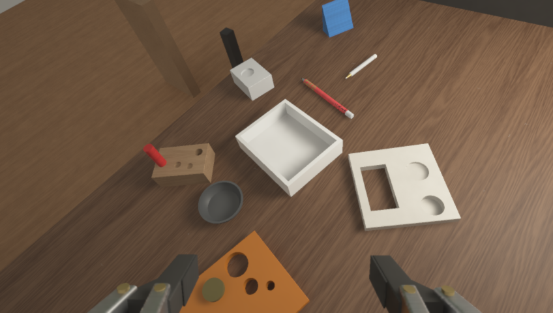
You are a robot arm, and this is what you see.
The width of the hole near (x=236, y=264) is 0.034 metres.
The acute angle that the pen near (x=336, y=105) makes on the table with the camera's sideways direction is 54 deg.
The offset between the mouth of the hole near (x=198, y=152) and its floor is 0.011 metres.
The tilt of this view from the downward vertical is 35 deg.
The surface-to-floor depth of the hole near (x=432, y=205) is 0.010 metres.
